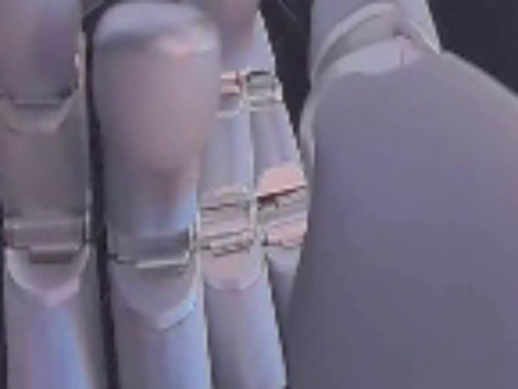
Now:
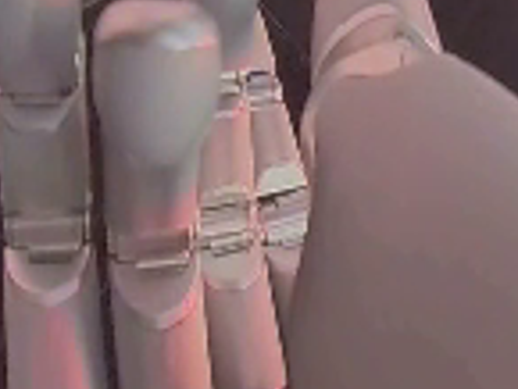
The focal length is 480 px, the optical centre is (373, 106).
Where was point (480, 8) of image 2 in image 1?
[492, 2]
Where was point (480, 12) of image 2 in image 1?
[492, 6]
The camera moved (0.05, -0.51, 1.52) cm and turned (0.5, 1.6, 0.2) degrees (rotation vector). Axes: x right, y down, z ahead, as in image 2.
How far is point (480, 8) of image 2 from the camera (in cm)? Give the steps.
Same point in image 1: (492, 2)
Lens distortion: too large to triangulate
Depth by eye: about 109.3 cm
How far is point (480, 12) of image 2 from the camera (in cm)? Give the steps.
Same point in image 1: (492, 6)
Lens distortion: too large to triangulate
Depth by eye: about 110.0 cm
